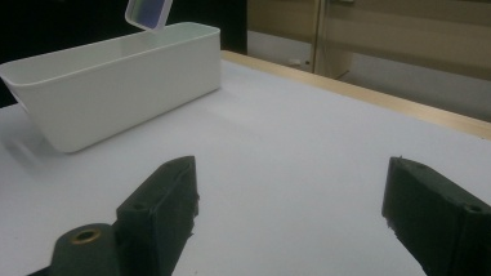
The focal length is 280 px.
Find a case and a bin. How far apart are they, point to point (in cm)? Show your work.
Case: pixel (148, 13), depth ≈ 37.7 cm
Bin: pixel (121, 90), depth ≈ 34.7 cm
Offset in the image plane ≈ 11.4 cm
Depth offset = 37.7 − 34.7 = 3.0 cm
Total distance = √(offset in the image plane² + depth offset²) = √(11.4² + 3.0²) = 11.8 cm
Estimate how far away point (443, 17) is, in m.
1.289
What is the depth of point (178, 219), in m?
0.078
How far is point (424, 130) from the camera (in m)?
0.369
